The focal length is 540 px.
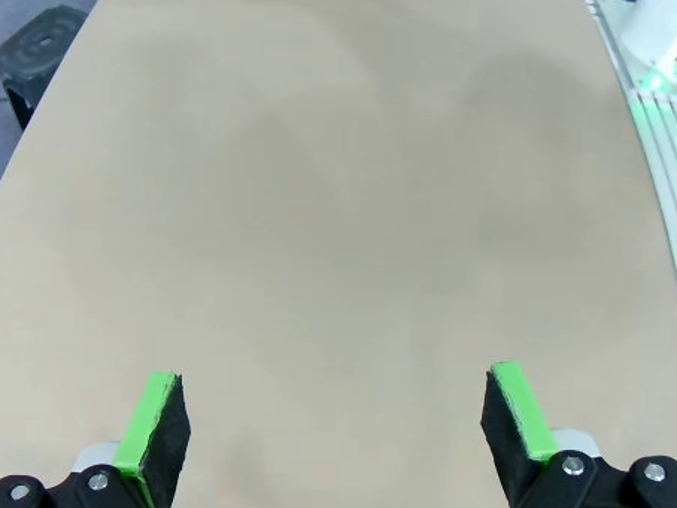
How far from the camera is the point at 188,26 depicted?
0.52m

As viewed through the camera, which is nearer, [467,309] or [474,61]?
[467,309]

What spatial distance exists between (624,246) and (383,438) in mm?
252

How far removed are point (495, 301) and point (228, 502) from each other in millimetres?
230

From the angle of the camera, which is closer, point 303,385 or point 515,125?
point 303,385

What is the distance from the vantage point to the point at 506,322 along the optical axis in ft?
1.22

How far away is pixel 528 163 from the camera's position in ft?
1.46

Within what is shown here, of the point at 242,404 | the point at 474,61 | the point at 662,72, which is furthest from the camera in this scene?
the point at 662,72

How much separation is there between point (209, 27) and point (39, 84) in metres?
0.92

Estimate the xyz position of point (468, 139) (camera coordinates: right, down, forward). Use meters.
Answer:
(0.114, -0.099, 0.454)

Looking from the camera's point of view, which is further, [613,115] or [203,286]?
[613,115]

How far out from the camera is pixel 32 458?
1.024 feet

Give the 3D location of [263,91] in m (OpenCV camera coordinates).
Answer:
(-0.069, -0.148, 0.475)

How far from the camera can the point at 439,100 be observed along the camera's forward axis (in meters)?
0.48

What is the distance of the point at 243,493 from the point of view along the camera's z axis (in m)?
0.31

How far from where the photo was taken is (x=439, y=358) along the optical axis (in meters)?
0.36

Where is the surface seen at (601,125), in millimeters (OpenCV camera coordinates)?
(256, -122, 471)

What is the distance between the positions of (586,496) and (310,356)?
281mm

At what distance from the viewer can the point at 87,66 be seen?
1.627 ft

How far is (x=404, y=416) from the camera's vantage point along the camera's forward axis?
340 mm

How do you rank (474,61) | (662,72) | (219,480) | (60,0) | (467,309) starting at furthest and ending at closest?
(60,0)
(662,72)
(474,61)
(467,309)
(219,480)

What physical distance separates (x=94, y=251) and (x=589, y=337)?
0.38 m

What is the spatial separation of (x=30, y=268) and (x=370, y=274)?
26.8cm
